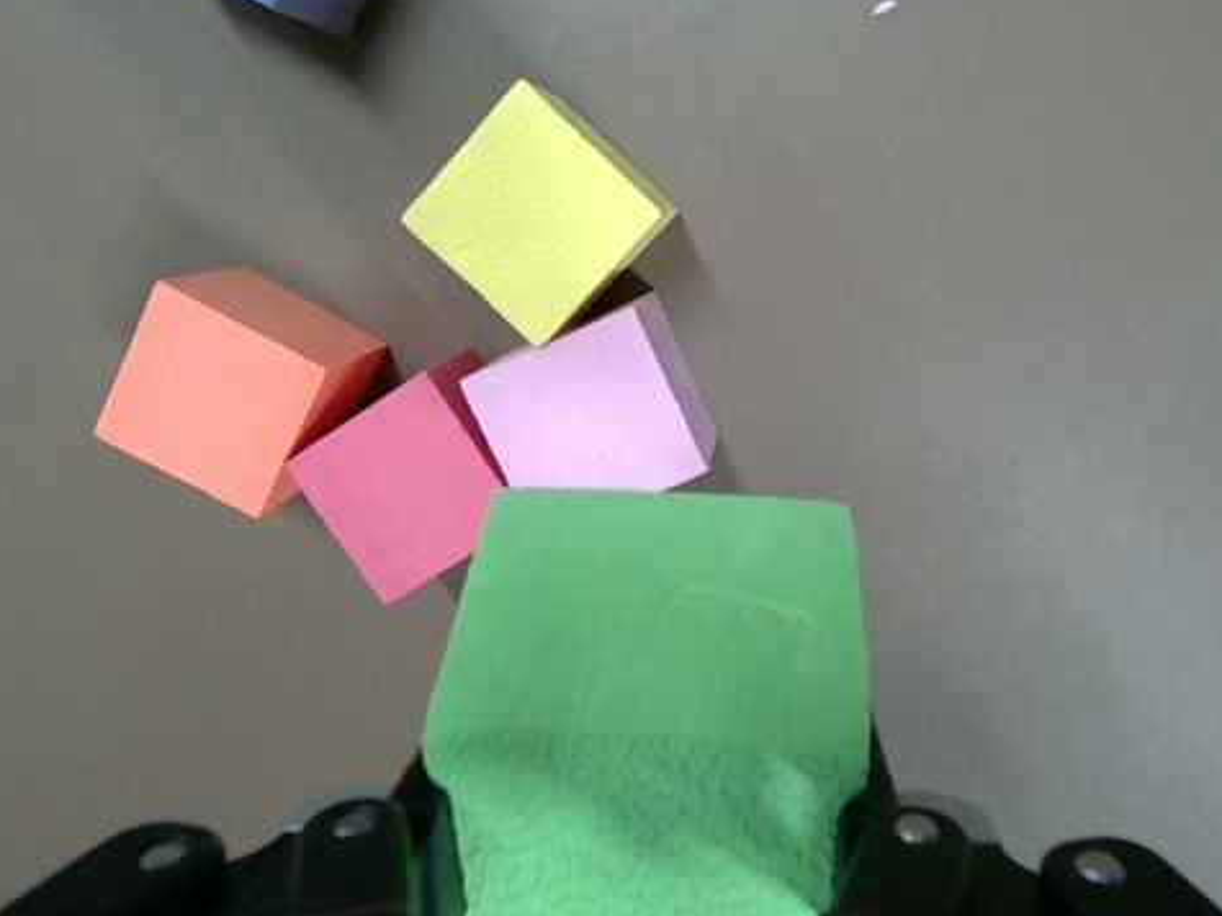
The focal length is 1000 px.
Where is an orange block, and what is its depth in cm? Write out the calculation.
Location: (243, 371)
Opposite edges: (134, 332), (322, 432)
Size in pixels = sqrt((322 - 134)**2 + (432 - 332)**2) = 213 px
True size ~ 6.7 cm
Depth = focal length * true size / size in pixels = 1000 * 6.7 / 213 = 31.5 cm
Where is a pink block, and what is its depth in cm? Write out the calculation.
Location: (402, 479)
Opposite edges: (335, 536), (483, 438)
Size in pixels = sqrt((483 - 335)**2 + (536 - 438)**2) = 178 px
True size ~ 6.2 cm
Depth = focal length * true size / size in pixels = 1000 * 6.2 / 178 = 34.8 cm
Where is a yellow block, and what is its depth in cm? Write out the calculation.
Location: (536, 214)
Opposite edges: (470, 283), (604, 140)
Size in pixels = sqrt((604 - 470)**2 + (283 - 140)**2) = 196 px
True size ~ 6.2 cm
Depth = focal length * true size / size in pixels = 1000 * 6.2 / 196 = 31.6 cm
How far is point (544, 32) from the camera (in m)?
0.36
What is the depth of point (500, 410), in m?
0.33
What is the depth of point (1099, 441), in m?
0.38
